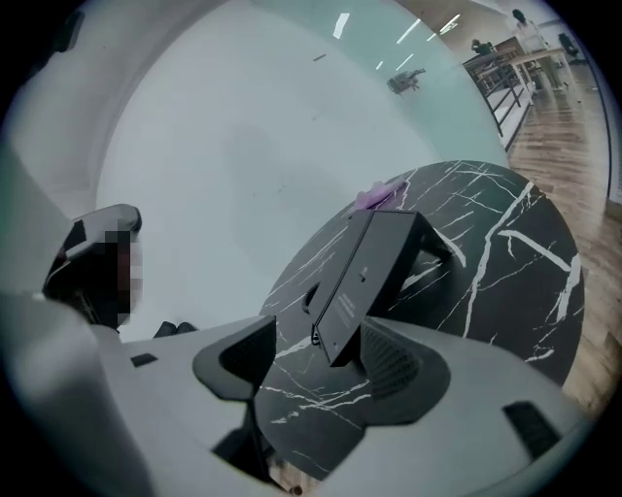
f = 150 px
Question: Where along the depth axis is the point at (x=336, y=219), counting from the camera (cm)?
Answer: 64.1

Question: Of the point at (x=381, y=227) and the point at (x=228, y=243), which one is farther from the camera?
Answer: point at (x=228, y=243)

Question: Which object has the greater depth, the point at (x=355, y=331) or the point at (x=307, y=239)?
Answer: point at (x=307, y=239)

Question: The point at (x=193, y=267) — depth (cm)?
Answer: 81.0

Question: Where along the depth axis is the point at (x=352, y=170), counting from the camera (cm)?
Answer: 66.5

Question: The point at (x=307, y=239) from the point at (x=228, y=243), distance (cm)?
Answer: 44.9

